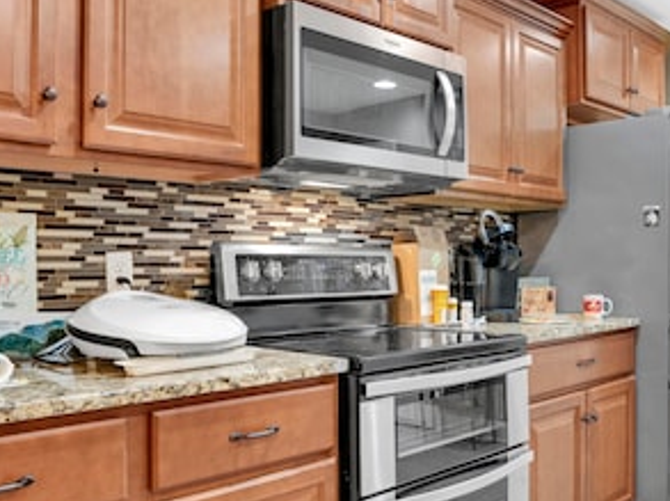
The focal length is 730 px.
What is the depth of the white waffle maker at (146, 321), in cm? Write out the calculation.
Edges: (67, 324), (246, 325)
Actual size ≈ 39.2 cm
Size in pixels = √((246 - 67)² + (325 - 324)²) = 179 px
Depth = focal length · actual size / size in pixels = 730 · 39.2 / 179 = 159.9 cm
